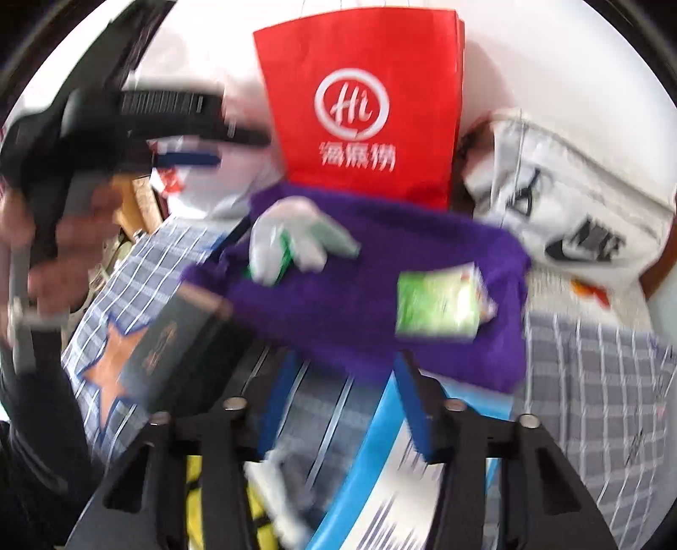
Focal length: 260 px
**What is the distance between the white glove at (291,229) and the dark box at (169,339), measured point to point, in centimetres? Answer in a sentence.**
I'd say 16.2 cm.

**Find the distance between the purple cloth at (381,262) and the camera. (in centimetres) Tell me briefly.**
Around 28.8 cm.

**Of the white glove at (291,229) and the green-and-white packet at (435,303), is the latter farther from the camera?**
no

**Does the red paper bag at (364,105) lie beyond 40 cm of the camera?**
no

**So which is further, the dark box at (169,339) or pixel (435,219)? Answer in a sentence.**
Pixel (435,219) is deeper.

**Estimate the camera's range to pixel (391,175). (in centimetres) Tell me briefly.**
Estimated at 28.5 cm.

**Give me the direct distance from the green-and-white packet at (435,303) to the red paper bag at (364,105). (in centimetres) Tell me briefly.**
Estimated: 21.4 cm.

